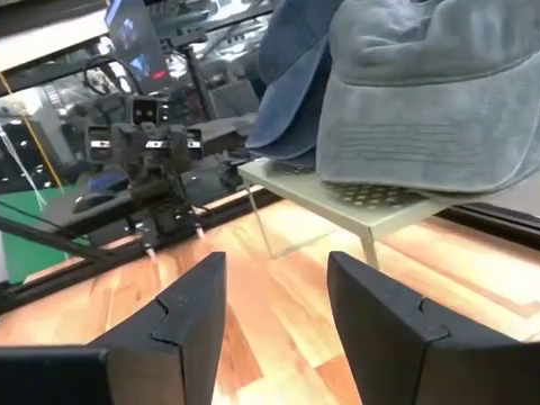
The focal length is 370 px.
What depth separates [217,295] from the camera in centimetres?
8.5

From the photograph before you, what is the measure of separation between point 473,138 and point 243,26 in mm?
3888

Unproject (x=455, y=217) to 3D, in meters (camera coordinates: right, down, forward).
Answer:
(0.257, 0.021, 0.524)

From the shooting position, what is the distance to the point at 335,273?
0.099 meters

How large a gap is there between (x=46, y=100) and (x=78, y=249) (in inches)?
127.43

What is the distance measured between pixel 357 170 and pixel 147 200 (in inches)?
21.61

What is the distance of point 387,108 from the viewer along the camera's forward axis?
26.3 cm

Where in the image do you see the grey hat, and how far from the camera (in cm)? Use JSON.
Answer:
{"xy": [444, 91], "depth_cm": 24.9}

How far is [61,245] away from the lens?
0.679 m

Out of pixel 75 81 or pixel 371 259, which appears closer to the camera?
pixel 371 259

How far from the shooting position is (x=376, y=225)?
236mm

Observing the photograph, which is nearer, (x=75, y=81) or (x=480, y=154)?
(x=480, y=154)

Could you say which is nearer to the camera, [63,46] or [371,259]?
[371,259]

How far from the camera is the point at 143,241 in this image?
2.416 feet

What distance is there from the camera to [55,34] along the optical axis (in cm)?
302.9

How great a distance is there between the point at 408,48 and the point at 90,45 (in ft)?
12.110

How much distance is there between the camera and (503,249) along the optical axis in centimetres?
42.7

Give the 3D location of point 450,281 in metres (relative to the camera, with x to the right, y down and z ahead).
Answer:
(0.191, 0.084, 0.399)
